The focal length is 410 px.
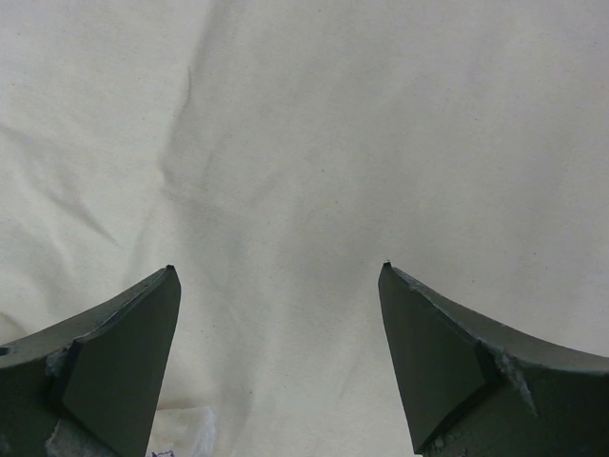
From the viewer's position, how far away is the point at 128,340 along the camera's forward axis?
0.322ft

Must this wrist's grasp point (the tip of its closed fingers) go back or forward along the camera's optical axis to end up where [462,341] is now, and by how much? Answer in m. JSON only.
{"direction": "back", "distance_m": 0.066}

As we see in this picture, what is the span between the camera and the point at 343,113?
22.1 cm

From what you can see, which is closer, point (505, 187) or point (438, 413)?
point (438, 413)

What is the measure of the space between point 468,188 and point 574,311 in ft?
0.29

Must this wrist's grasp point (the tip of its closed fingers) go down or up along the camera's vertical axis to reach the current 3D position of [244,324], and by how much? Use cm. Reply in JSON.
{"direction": "down", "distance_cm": 3.5}

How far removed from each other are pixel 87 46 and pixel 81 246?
0.11 meters

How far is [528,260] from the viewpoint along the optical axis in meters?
0.23

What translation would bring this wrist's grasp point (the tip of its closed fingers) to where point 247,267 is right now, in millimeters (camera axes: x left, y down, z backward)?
(21, 4, -75)

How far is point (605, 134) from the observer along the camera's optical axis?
227 mm

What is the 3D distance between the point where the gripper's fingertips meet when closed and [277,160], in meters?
0.09

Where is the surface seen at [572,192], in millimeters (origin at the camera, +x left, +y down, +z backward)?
(-144, -19, -228)

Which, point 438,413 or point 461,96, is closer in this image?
point 438,413

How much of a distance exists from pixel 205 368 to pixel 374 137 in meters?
0.16

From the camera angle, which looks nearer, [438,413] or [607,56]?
[438,413]

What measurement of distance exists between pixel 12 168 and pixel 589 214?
1.034ft

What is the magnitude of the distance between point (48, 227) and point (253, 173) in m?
0.12

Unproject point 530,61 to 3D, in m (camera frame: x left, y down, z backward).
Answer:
(-0.119, -0.089, -0.223)

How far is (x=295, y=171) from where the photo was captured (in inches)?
8.74

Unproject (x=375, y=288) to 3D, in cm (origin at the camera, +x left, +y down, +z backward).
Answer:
(-3.8, 3.3, -22.7)

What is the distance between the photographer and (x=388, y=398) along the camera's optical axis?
231mm

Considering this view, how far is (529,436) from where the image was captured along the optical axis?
63 mm

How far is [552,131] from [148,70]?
0.22 m

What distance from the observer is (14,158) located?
216 mm

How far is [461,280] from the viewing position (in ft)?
0.75
